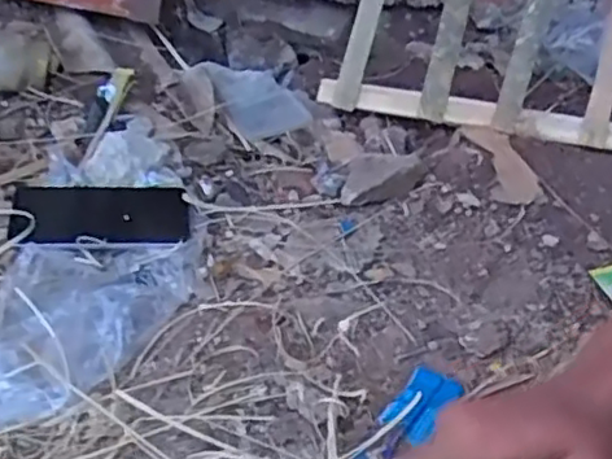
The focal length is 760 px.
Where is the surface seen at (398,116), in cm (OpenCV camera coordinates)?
(10.5, -12.8, 86.1)

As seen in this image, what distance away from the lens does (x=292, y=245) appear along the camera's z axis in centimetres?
68.2

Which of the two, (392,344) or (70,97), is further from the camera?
(70,97)

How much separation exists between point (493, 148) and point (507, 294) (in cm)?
20.4

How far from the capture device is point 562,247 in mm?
698

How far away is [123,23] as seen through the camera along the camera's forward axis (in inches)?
38.22

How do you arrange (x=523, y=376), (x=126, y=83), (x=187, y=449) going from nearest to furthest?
(x=187, y=449) < (x=523, y=376) < (x=126, y=83)

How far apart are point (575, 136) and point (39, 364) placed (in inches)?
22.65

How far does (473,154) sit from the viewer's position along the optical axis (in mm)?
801

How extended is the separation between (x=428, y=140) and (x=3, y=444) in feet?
1.776

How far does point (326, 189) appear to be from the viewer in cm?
75.6

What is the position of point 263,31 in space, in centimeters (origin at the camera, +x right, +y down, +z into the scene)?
(-6.2, -29.0, 110.6)

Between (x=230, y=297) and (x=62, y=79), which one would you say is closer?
(x=230, y=297)

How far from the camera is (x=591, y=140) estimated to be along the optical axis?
0.793m

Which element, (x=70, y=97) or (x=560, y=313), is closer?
(x=560, y=313)

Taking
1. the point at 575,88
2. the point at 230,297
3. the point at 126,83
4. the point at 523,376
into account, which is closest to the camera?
the point at 523,376

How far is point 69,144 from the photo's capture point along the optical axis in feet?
2.479

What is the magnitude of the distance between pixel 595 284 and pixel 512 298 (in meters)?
0.076

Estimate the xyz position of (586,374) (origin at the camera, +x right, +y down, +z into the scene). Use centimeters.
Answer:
(12.6, 6.5, 34.6)

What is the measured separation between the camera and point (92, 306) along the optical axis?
0.593 meters

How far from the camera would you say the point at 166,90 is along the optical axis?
0.898 m

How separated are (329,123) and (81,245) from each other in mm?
339

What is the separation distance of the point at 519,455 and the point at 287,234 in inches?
16.01
